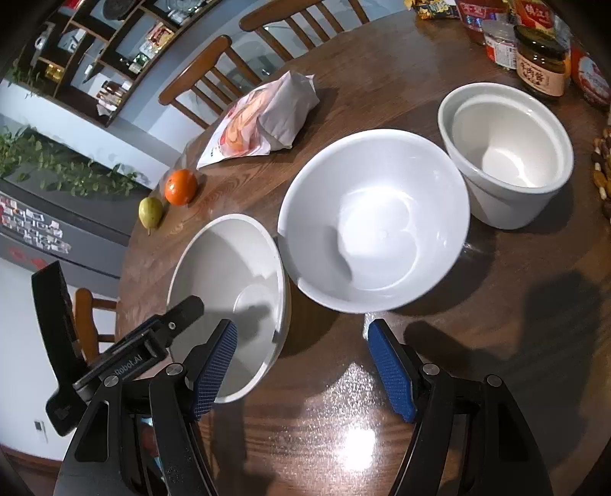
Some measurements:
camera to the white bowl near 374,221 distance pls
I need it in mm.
168 mm
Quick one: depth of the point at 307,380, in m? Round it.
0.17 m
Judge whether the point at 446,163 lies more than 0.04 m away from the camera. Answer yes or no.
yes
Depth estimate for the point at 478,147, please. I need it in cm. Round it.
12 cm
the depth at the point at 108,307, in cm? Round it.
59 cm
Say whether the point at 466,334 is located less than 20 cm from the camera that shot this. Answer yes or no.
yes
